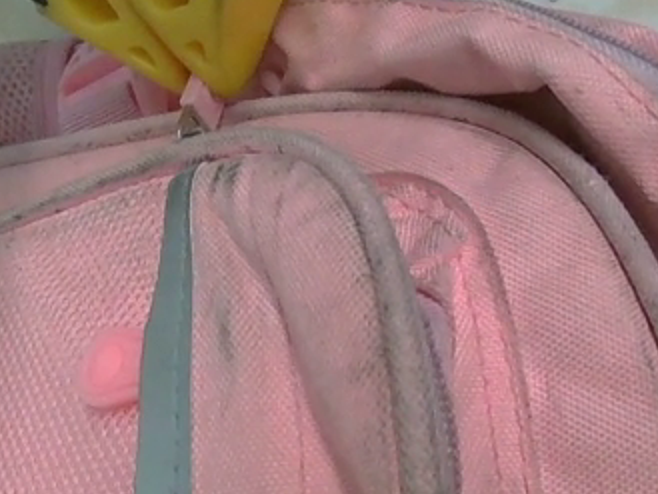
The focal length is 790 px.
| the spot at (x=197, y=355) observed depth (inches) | 4.8 |
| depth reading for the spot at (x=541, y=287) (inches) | 4.6 |
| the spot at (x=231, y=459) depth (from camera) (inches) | 4.4 |
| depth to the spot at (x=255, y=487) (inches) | 4.3 |
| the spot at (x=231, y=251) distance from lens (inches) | 5.1 |
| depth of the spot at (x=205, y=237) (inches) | 5.2 |
